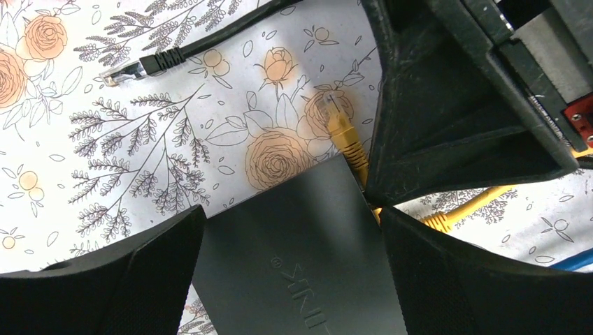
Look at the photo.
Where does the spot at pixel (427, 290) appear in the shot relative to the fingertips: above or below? Below
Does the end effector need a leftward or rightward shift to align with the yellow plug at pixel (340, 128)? Right
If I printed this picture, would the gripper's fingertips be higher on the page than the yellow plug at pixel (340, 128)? No
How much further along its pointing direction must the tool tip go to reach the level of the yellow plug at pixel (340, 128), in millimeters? 36 millimeters
